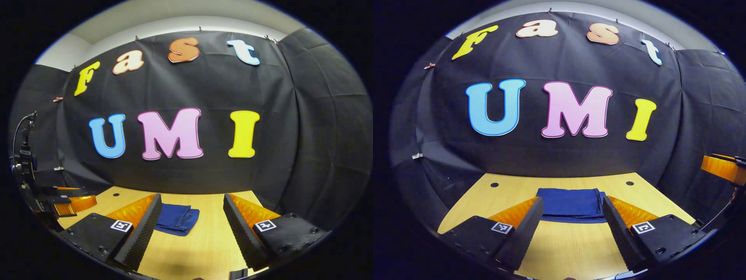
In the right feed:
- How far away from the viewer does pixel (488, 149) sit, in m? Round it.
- 0.55 m.
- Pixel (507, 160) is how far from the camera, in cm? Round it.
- 58 cm.
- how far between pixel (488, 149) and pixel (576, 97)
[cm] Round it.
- 50 cm.
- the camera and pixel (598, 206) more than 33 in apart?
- No.
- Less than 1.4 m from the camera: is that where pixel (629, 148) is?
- Yes.
